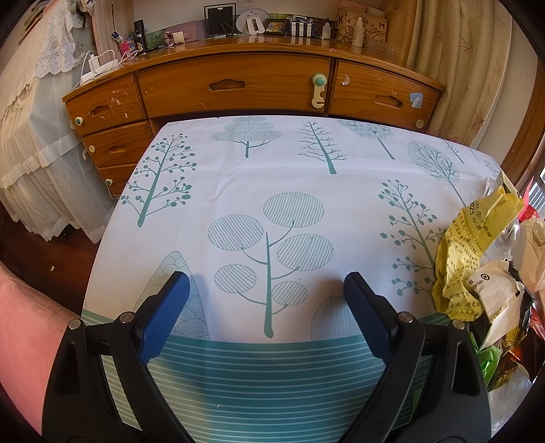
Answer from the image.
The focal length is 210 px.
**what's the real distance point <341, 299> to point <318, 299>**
1.5 centimeters

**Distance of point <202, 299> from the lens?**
11.8 centimeters

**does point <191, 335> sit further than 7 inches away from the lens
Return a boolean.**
false

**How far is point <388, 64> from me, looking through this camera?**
34.8 centimeters

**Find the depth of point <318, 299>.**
11.8 centimeters

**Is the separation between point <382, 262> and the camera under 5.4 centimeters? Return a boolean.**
false

